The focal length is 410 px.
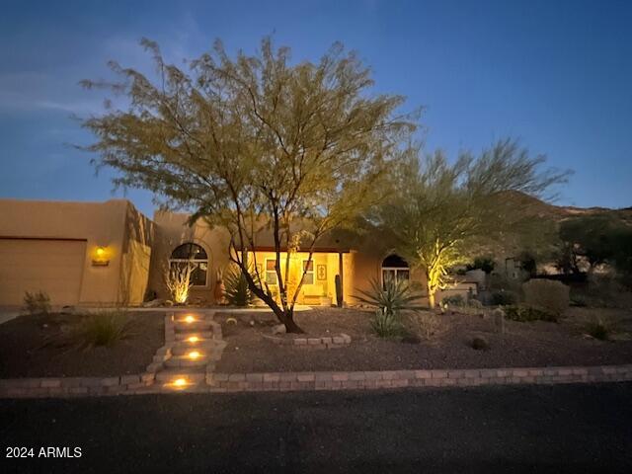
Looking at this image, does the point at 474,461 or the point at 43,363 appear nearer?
the point at 474,461

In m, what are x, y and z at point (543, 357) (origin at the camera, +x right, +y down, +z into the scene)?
(4.34, 2.31, 7.76)

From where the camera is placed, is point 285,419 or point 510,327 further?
point 510,327

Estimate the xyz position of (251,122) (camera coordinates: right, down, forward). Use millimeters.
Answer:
(-1268, -2236, 7973)

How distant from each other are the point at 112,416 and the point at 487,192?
1230cm

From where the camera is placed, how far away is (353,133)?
8180mm

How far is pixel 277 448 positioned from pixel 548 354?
20.4ft

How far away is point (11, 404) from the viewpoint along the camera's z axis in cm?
547

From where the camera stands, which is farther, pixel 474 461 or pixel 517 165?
pixel 517 165

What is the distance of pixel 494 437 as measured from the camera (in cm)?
453

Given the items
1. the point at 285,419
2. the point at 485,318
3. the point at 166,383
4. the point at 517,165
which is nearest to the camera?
the point at 285,419

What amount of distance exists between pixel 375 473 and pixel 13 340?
7.46 m

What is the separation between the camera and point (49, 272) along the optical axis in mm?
13805

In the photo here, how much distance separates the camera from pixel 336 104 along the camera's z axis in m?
7.92

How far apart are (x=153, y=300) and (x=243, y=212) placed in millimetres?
7917

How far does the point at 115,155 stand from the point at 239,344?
4.55 m

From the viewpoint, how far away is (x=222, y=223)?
899 centimetres

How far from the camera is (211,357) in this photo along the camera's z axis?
7.31 m

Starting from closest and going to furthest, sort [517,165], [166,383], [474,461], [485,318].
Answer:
[474,461]
[166,383]
[485,318]
[517,165]

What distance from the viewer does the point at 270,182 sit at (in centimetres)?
830

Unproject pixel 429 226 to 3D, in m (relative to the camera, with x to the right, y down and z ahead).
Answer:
(3.79, -0.35, 13.62)

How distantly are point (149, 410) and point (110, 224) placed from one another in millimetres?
10389

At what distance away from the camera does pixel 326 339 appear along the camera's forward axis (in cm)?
805
